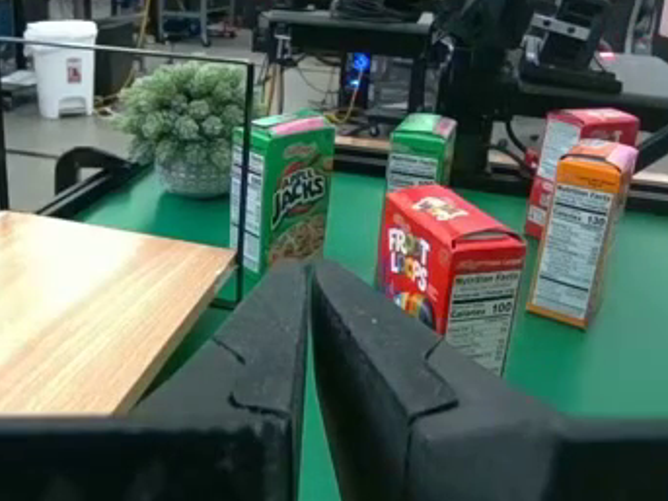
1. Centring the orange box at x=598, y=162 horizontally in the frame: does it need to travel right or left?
left
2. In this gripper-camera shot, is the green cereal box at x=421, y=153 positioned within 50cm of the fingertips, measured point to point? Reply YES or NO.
YES.
